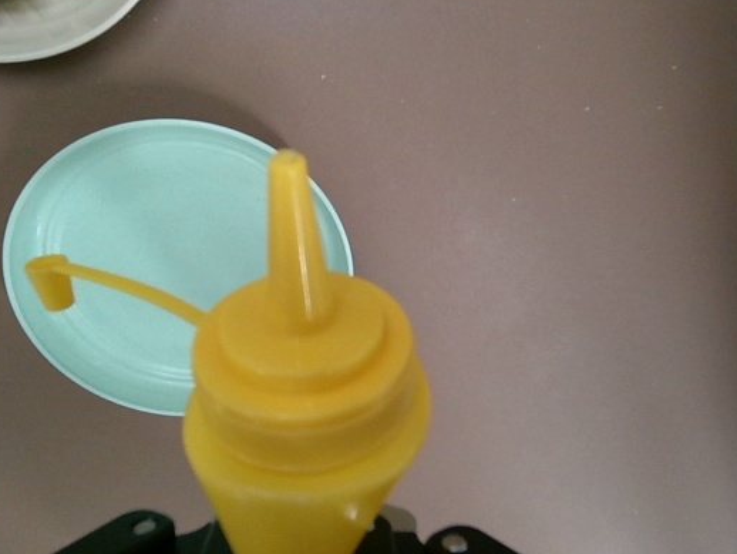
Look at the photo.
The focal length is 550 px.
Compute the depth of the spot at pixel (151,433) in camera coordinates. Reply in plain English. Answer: Maybe 408 mm.
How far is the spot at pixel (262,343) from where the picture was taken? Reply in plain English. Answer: Its depth is about 89 mm.
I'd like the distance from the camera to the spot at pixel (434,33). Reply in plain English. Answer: It's about 315 mm away.
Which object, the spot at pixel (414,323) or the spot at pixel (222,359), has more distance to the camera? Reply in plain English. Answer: That would be the spot at pixel (414,323).
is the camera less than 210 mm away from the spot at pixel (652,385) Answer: no
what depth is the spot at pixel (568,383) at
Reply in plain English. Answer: Looks like 464 mm.
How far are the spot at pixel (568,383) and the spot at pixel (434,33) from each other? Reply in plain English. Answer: Approximately 304 mm.
